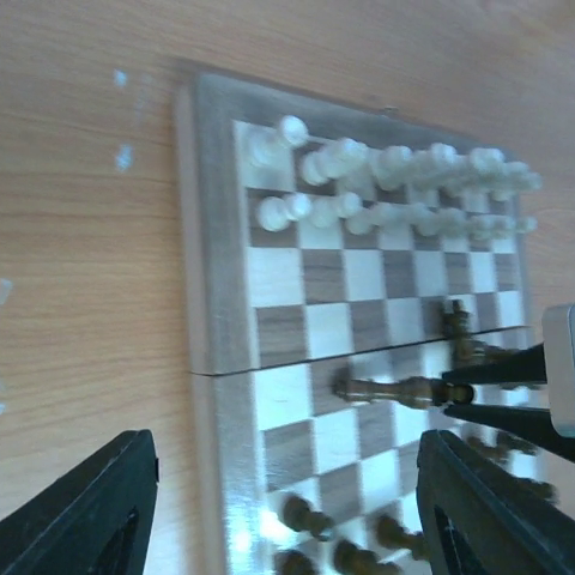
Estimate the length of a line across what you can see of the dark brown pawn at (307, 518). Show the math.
Physical size ≈ 2.7 cm
Endpoints: (284, 507), (333, 532)
Apparent size = sqrt((333 - 284)^2 + (532 - 507)^2) = 55 px
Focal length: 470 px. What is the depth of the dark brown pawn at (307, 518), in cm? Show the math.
Depth = focal length * physical size / apparent size = 470 * 2.7 / 55 = 23.1 cm
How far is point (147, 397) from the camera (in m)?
0.218
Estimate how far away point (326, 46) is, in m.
0.305
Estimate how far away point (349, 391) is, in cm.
25.4
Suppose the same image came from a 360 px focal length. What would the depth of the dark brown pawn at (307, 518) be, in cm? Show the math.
Depth = focal length * physical size / apparent size = 360 * 2.7 / 55 = 17.7 cm
